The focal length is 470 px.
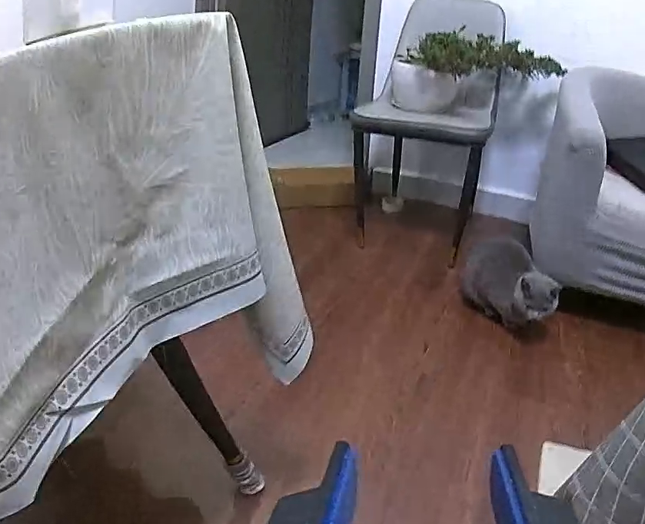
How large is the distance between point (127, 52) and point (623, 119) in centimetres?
148.6

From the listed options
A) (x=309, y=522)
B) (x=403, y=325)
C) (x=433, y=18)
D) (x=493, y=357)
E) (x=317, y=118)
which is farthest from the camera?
(x=317, y=118)

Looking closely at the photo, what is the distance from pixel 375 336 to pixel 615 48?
1277 millimetres

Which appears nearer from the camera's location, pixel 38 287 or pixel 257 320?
pixel 38 287

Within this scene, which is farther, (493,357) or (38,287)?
(493,357)

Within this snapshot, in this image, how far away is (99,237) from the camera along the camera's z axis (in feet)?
1.11

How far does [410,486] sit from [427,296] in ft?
1.99

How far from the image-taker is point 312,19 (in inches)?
102.65

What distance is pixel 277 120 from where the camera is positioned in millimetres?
2646

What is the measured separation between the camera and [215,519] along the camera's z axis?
2.317 feet

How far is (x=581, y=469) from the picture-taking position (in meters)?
0.41

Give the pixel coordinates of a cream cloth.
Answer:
(3, 228)

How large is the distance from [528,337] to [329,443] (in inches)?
23.12

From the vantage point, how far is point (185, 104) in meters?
0.38

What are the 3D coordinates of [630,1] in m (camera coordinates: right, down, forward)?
(0.960, -0.956, 1.182)

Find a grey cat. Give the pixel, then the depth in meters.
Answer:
(510, 290), 1.061 meters

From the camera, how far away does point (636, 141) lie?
4.041ft

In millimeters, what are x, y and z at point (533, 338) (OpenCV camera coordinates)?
(528, 186, 1093)

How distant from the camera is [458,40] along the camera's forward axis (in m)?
1.25
